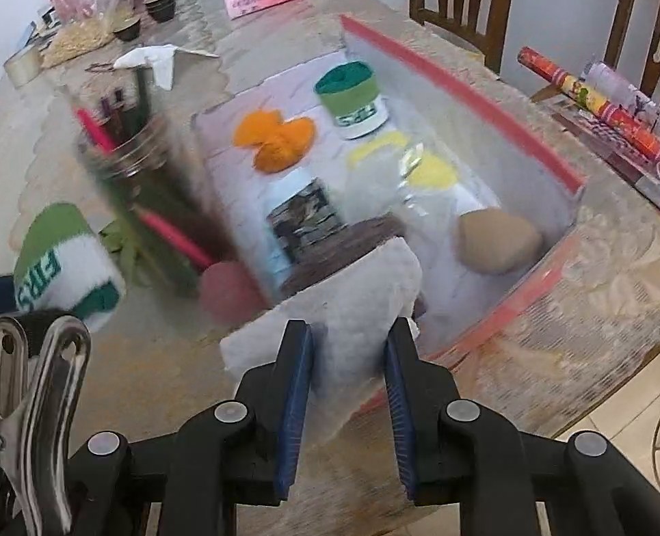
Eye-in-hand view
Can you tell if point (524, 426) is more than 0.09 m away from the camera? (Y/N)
Y
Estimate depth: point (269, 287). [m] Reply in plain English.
Along the camera's viewing axis, point (269, 287) is 0.230 m out.
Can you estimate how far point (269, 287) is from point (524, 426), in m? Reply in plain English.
Point (269, 287) lies at a distance from point (524, 426) of about 0.164 m.
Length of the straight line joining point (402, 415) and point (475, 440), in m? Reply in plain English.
The Euclidean distance from point (402, 415) to point (475, 440) measures 0.018 m.
